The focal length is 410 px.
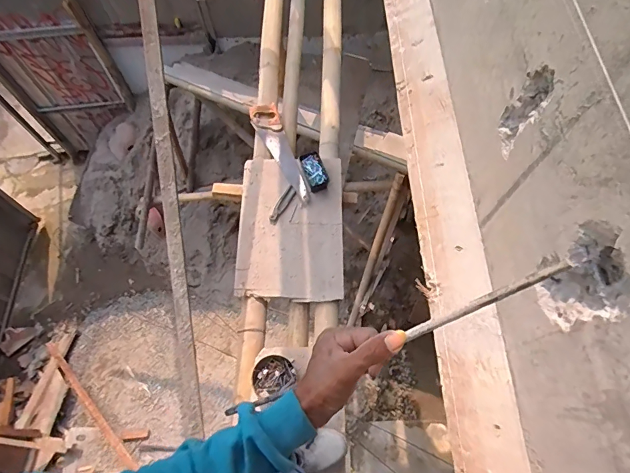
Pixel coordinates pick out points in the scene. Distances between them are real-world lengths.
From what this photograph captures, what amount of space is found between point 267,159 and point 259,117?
0.694ft

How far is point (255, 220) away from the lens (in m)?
1.463

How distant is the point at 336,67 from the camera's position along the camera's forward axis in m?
1.697

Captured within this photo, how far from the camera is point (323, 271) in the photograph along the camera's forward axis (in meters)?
1.413

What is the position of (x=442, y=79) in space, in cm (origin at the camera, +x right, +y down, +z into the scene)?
(24.4, -29.9, 78.4)

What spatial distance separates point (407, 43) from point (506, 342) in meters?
0.622

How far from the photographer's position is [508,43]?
1.817 feet

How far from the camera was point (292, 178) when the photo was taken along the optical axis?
5.016 ft

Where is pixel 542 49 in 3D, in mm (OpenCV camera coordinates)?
(267, -220, 482)

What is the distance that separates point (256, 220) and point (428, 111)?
82.8cm

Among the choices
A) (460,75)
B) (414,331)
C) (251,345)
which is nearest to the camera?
(414,331)

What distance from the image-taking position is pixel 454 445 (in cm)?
57.0

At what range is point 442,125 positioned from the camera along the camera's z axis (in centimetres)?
74.9

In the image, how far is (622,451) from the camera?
0.369 m

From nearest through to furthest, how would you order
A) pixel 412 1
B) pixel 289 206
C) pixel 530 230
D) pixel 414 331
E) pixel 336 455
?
pixel 414 331
pixel 530 230
pixel 412 1
pixel 336 455
pixel 289 206

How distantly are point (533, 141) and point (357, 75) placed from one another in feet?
6.113

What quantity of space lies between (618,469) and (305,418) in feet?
0.948

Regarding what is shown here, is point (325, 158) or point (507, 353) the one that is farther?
point (325, 158)

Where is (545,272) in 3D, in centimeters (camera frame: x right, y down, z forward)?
(16.0, 2.5, 28.4)

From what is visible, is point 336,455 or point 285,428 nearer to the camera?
point 285,428

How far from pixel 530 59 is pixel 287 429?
50.9 cm

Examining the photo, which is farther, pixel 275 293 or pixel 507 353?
pixel 275 293

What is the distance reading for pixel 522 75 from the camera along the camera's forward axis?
1.719 ft
